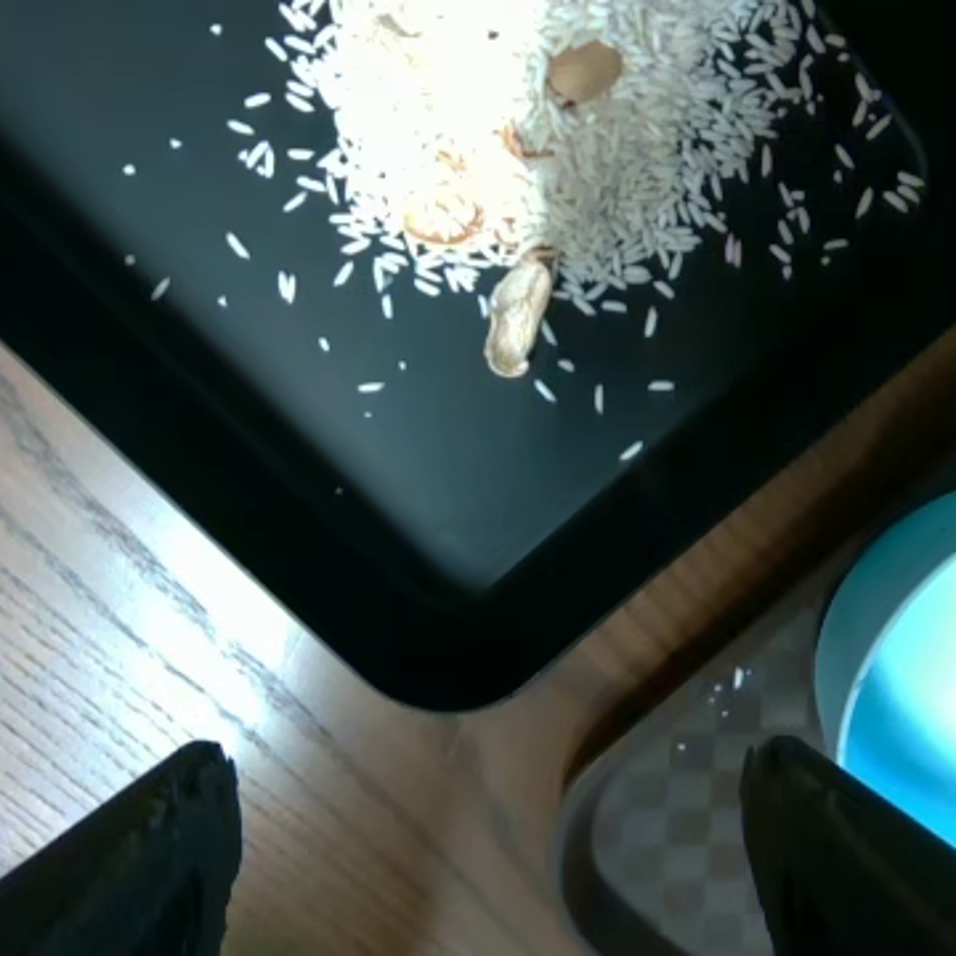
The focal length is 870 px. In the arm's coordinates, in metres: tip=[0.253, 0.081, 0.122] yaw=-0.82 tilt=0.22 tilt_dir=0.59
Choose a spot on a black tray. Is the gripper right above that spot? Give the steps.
Black tray: at (444, 521)
Spot straight below the gripper: (464, 488)
Offset right in the picture ≈ -0.005 m
Offset up in the picture ≈ -0.009 m
Picture right, in the arm's axes = (cos(yaw), sin(yaw)) = (cos(-0.82), sin(-0.82)) = (0.682, -0.731)
Picture up, in the arm's axes = (-sin(yaw), cos(yaw)) = (0.731, 0.682)
Move = offset right × picture right + offset up × picture up = -0.005 × (0.682, -0.731) + (-0.009) × (0.731, 0.682) = (-0.010, -0.002) m
Goal = tip + move = (0.253, 0.081) + (-0.010, -0.002) = (0.243, 0.079) m
Distance to move = √((-0.010)² + (-0.002)²) = 0.010 m
Lined up (within 0.02 m)? 0.010 < 0.02, so yes
